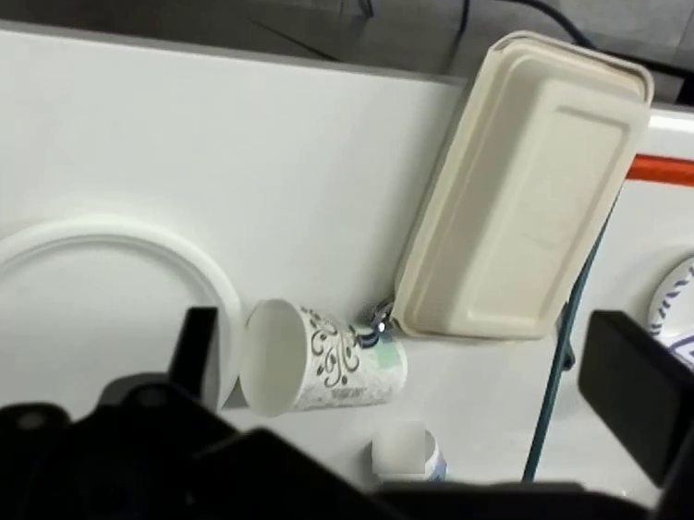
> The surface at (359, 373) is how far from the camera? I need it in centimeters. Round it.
51 cm
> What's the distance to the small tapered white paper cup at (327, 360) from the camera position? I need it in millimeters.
483 mm
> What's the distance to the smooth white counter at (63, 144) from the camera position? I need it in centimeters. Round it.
40 cm
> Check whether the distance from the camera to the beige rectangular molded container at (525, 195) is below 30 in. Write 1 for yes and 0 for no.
1
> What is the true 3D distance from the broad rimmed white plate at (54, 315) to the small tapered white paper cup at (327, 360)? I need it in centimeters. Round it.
19 cm
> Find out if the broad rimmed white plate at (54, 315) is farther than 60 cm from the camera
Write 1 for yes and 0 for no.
0
